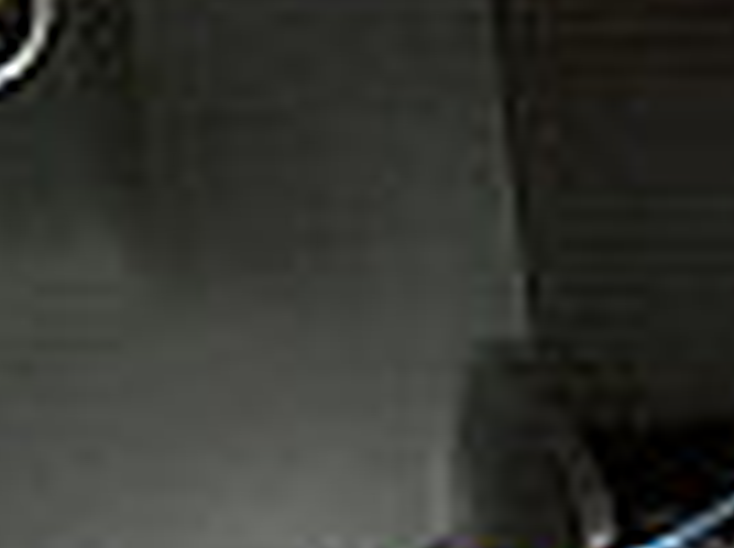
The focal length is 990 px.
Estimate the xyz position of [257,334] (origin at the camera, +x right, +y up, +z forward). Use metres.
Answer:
(-0.036, -0.020, 0.329)

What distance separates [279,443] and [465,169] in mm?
113

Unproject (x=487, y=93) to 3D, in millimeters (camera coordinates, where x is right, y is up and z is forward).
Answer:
(42, 62, 349)

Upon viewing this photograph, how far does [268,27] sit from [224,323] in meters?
0.099

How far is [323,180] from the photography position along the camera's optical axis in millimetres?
337

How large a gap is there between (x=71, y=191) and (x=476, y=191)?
0.133 m

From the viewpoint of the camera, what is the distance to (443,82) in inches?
13.66

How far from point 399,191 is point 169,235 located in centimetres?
7.7

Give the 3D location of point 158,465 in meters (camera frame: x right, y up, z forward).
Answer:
(-0.066, -0.062, 0.320)

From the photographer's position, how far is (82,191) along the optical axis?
12.70 inches

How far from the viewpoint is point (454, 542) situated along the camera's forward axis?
330 millimetres

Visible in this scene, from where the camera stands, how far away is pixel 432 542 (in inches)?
12.95

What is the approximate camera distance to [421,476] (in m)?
0.331

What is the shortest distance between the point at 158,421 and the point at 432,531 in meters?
0.097

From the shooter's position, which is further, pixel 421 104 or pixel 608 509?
pixel 421 104

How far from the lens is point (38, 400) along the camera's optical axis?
0.316 meters

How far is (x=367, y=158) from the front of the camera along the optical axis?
34.0cm

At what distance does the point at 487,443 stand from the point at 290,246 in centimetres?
9.4

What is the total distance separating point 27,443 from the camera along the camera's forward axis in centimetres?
31.5
